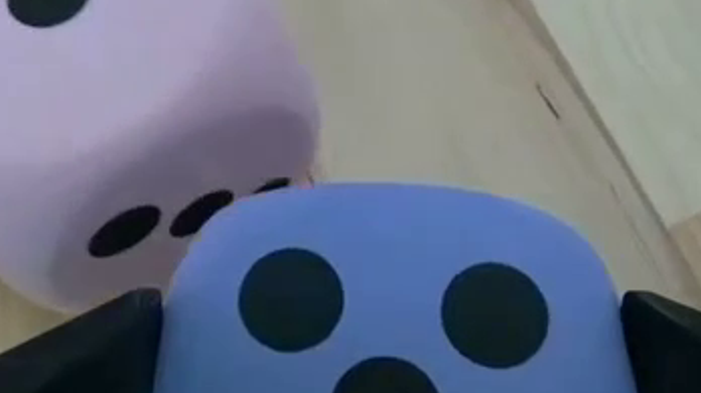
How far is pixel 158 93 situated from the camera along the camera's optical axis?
4.75 inches

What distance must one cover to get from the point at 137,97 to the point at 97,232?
0.029 meters

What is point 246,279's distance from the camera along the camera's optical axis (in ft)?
0.328

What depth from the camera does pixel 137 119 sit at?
11.9cm

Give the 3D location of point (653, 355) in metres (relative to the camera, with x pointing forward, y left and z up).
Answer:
(0.098, -0.045, -0.024)

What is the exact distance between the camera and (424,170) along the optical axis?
0.202m

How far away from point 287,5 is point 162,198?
0.113m

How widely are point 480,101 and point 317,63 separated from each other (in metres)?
0.054

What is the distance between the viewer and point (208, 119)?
0.405 feet

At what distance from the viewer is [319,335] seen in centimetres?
9.7

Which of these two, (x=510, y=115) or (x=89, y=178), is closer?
(x=89, y=178)

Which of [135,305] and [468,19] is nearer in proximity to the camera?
[135,305]

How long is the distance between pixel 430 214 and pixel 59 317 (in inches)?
5.22

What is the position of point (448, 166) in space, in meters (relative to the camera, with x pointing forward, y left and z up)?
(0.202, -0.030, 0.009)

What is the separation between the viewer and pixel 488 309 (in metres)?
0.100

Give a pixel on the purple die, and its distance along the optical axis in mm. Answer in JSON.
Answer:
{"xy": [119, 61], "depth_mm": 123}

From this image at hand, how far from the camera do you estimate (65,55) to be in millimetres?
124
